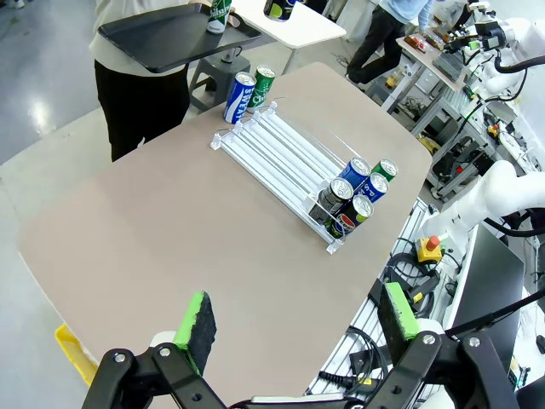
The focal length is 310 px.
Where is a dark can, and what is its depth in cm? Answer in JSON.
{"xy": [337, 193], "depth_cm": 60.2}
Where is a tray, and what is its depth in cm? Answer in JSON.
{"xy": [165, 38], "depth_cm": 66.0}
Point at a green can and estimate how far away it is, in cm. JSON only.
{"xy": [266, 74], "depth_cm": 73.0}
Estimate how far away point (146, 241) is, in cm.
54.4
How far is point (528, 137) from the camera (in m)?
1.842
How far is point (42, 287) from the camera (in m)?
0.426
